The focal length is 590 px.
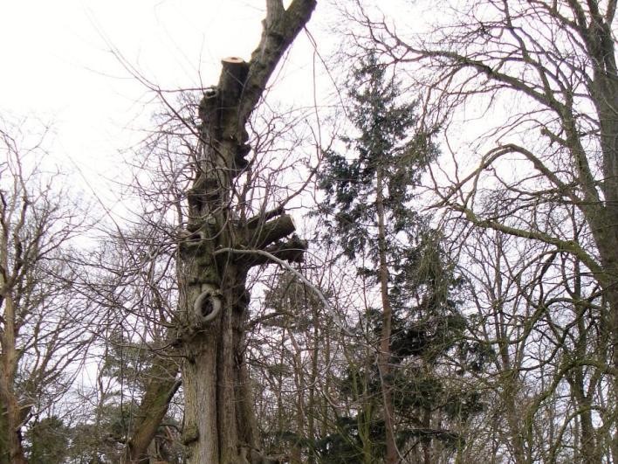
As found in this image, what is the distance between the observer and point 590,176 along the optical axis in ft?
17.7

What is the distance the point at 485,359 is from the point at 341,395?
527 centimetres

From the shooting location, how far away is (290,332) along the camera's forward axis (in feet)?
23.9

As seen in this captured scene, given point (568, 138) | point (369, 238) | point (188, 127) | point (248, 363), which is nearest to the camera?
point (188, 127)

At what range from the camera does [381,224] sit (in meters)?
13.6

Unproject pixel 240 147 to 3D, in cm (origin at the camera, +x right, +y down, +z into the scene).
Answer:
(-65, -80, 555)

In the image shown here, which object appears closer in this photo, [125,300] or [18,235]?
[125,300]

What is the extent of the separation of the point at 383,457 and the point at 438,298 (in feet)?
29.0

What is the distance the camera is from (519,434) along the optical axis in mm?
5414

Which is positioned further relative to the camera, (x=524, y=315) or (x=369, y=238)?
(x=369, y=238)

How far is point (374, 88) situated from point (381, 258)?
6976 mm

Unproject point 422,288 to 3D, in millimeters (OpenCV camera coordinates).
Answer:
(1313, 654, 6793)

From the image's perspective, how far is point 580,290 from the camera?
635 cm

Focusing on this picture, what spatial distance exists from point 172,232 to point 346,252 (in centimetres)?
644

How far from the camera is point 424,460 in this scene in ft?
47.0

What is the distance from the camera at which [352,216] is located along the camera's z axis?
1205cm

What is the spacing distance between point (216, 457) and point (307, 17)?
4.11 meters

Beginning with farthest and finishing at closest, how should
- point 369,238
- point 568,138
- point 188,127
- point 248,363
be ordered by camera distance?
point 369,238
point 248,363
point 568,138
point 188,127

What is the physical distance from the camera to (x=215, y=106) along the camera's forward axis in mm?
5273

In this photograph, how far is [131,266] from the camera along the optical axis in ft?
15.3

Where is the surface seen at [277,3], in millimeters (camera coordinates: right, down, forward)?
(-309, -2208, 5711)

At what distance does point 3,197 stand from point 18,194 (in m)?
0.79

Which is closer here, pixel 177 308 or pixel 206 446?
pixel 206 446
